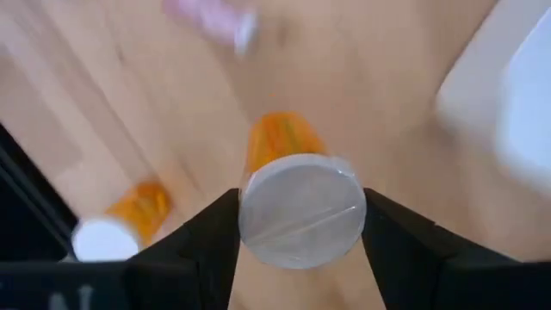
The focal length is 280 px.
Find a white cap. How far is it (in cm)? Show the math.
Location: (303, 197)
Endpoints: (239, 211), (365, 211)
Size in the image = 365 - 239 = 126 px
True size ≈ 4.3 cm
Distance from the camera = focal length × true size / size in the image = 280 × 4.3 / 126 = 9.6 cm
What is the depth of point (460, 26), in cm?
19.5
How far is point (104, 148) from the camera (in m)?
0.234
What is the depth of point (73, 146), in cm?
23.5
